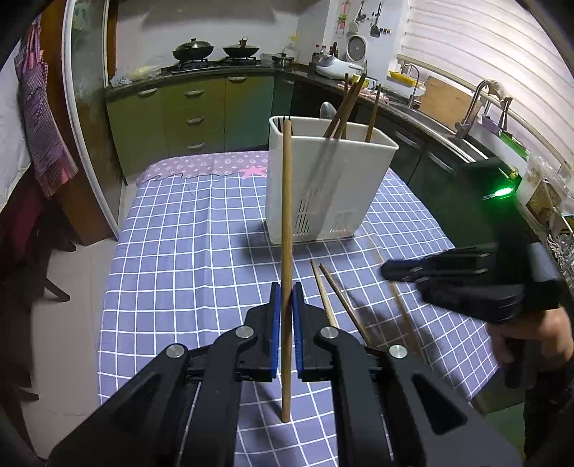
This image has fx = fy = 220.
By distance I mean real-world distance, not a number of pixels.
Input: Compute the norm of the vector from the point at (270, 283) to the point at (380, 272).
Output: 13.0 centimetres
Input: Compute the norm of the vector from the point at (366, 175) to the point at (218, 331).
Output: 24.2 centimetres
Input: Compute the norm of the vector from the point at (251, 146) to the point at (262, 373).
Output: 199.6 centimetres
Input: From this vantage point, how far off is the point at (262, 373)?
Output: 6.7 centimetres
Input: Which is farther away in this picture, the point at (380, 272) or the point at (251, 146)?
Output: the point at (251, 146)
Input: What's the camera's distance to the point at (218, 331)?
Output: 21.6 centimetres
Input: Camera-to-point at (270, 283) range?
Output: 26.6 centimetres
